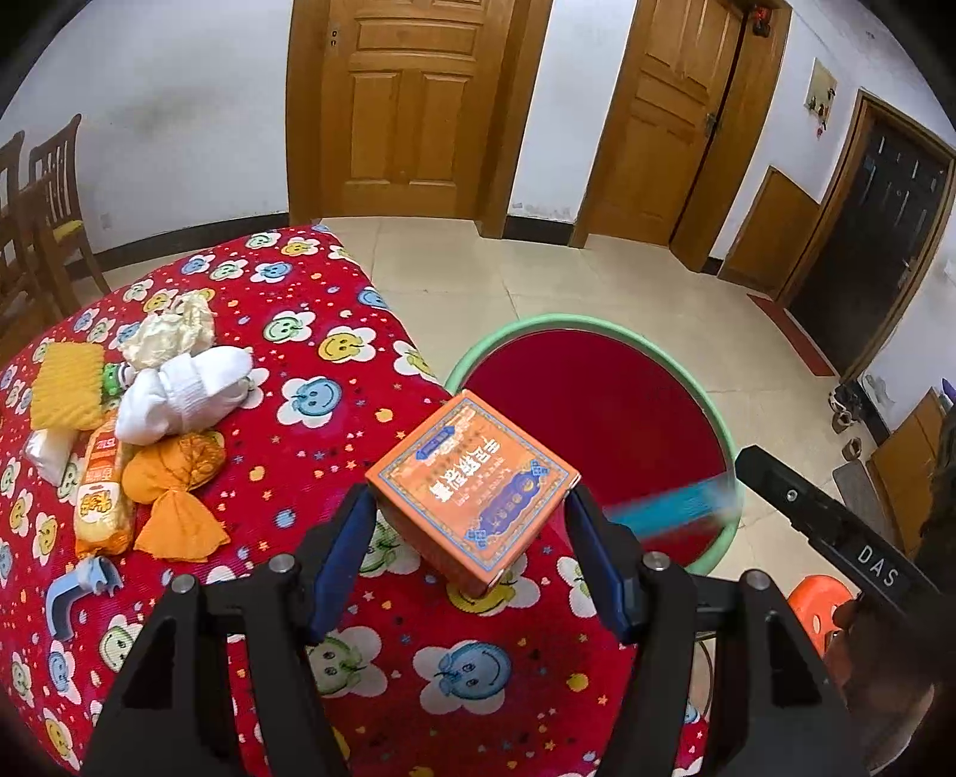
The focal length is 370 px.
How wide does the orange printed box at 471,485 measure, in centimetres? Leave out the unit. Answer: 4.6
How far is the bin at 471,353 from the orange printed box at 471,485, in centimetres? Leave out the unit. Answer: 19.3
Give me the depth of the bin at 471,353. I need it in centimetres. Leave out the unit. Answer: 28.3
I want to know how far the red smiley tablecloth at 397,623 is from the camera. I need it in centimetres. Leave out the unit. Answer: 12.3
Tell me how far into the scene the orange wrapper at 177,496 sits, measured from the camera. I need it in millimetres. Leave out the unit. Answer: 122
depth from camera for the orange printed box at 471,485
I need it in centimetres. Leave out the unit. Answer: 9.9
